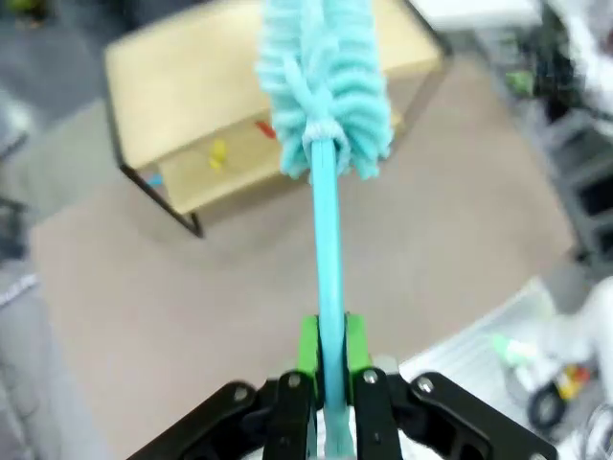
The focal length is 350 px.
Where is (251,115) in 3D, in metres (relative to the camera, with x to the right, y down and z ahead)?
(-0.062, -0.127, 0.348)

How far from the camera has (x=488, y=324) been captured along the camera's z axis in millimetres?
807

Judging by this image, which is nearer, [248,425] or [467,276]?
[248,425]

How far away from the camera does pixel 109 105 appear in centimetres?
34.4

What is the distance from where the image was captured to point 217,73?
0.358 meters

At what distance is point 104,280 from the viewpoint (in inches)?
24.72

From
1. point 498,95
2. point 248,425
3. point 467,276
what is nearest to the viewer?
point 248,425

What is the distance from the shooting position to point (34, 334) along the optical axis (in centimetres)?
136.0

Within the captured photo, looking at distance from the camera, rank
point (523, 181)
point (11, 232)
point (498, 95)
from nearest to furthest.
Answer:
point (523, 181) → point (498, 95) → point (11, 232)

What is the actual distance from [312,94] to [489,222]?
0.700 metres

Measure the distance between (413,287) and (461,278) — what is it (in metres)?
0.112

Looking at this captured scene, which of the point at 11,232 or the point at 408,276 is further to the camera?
the point at 11,232

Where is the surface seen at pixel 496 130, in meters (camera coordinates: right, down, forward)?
(0.467, -0.264, 0.759)

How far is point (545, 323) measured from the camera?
0.683m

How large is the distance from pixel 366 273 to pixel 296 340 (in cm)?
18.5

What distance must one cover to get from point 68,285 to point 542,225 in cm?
109.9

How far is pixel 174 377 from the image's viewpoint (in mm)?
601

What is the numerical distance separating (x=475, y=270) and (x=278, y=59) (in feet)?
2.197

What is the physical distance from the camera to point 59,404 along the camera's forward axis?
1.293m

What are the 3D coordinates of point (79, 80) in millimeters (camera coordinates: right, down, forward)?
(-1487, -1011, 1739)

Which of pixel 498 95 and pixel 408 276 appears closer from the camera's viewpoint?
pixel 408 276

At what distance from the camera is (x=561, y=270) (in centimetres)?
167.9

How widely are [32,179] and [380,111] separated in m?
2.244
